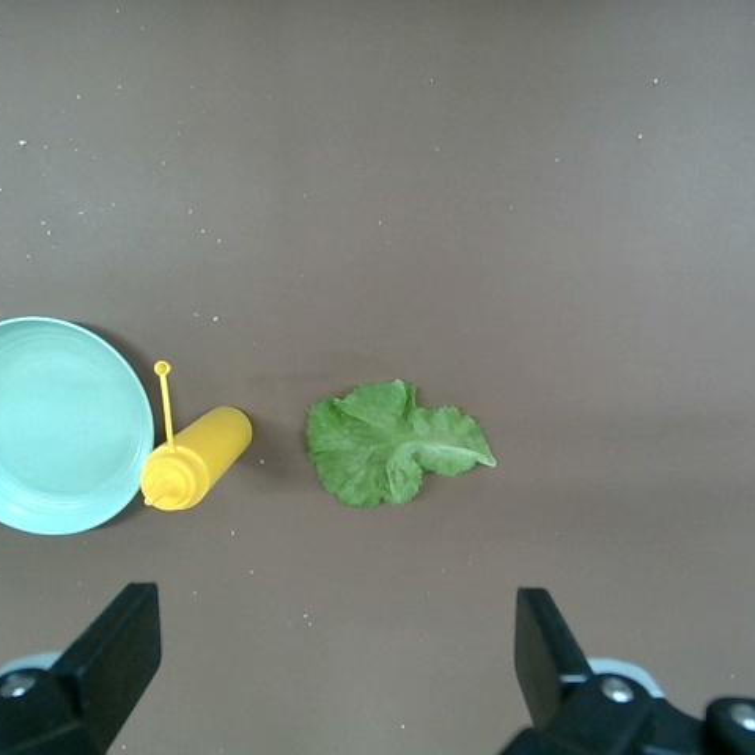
Is the leaf more than 2 inches in width? Yes or no? yes
hey which is further back, the leaf or the yellow squeeze bottle the leaf
